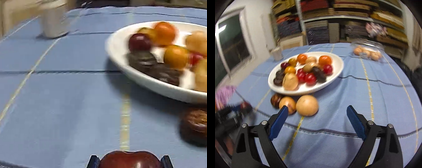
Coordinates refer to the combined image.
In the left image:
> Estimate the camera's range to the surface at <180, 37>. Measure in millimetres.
350 millimetres or so.
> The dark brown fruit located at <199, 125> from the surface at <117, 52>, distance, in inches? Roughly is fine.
Roughly 6 inches.
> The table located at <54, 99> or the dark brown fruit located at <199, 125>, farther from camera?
The table is further away.
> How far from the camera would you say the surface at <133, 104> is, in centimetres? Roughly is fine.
21 centimetres.
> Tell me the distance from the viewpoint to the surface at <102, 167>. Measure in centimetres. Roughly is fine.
10 centimetres.
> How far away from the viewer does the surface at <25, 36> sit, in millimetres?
The depth is 452 millimetres.
